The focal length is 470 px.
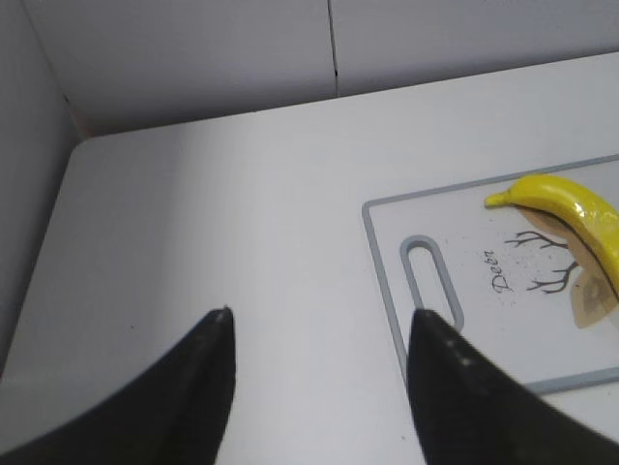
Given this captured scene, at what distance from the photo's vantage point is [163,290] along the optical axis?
20.36 inches

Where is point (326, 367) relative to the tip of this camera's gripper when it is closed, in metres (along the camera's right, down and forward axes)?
(0.011, 0.106, 0.321)

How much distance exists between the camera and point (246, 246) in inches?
21.05

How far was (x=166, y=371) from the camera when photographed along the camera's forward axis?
0.087m

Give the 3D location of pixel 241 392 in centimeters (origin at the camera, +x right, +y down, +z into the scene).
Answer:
(-6.5, 16.0, 43.9)

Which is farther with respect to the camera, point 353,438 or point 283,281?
point 283,281

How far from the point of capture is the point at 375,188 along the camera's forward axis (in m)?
0.556

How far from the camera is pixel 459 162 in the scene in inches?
22.03

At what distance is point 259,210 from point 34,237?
0.927 ft

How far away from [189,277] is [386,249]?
8.54 inches

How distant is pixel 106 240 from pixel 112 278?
0.057 m

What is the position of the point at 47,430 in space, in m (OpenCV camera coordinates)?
(-0.246, 0.197, 0.446)

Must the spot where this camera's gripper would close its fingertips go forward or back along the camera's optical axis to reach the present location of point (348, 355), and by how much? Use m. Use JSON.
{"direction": "forward", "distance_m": 0.324}

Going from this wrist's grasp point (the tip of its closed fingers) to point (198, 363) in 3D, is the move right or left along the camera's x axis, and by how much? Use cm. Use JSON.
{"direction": "left", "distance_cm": 2.4}

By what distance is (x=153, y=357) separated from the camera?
1.551ft

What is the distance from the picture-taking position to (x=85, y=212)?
0.604m

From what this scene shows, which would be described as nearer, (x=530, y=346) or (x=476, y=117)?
(x=530, y=346)

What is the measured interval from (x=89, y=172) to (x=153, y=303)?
0.243m

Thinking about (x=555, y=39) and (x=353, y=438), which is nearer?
(x=353, y=438)

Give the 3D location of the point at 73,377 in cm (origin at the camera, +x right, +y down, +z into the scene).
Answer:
(-23.6, 15.7, 47.4)

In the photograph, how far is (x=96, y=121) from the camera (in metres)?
0.704

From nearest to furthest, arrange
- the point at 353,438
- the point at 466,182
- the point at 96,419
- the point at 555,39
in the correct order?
the point at 96,419 → the point at 353,438 → the point at 466,182 → the point at 555,39

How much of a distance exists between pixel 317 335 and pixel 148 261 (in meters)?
0.219

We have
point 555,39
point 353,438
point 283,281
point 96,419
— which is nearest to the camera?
point 96,419

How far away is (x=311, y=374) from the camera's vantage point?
43.9 centimetres

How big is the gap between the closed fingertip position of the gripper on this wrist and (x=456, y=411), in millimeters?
43

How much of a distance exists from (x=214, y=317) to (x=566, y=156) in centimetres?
53.8
